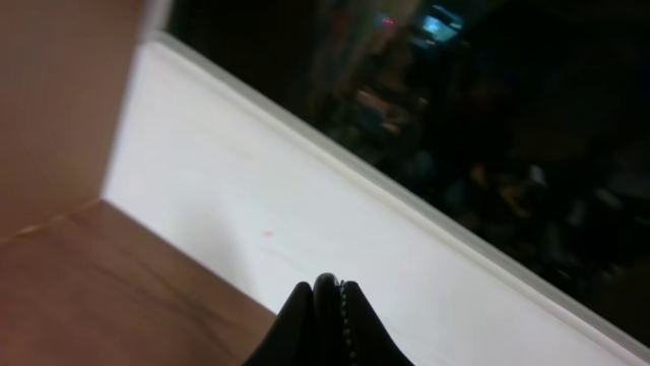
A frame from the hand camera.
camera proximity the spot at 550,102 vs the spot at 186,97: The spot at 186,97.
the spot at 307,259 z distance from camera: 24.9 inches.
camera range to the spot at 124,159: 26.1 inches.
the spot at 588,120 camera depth: 48.6 inches.
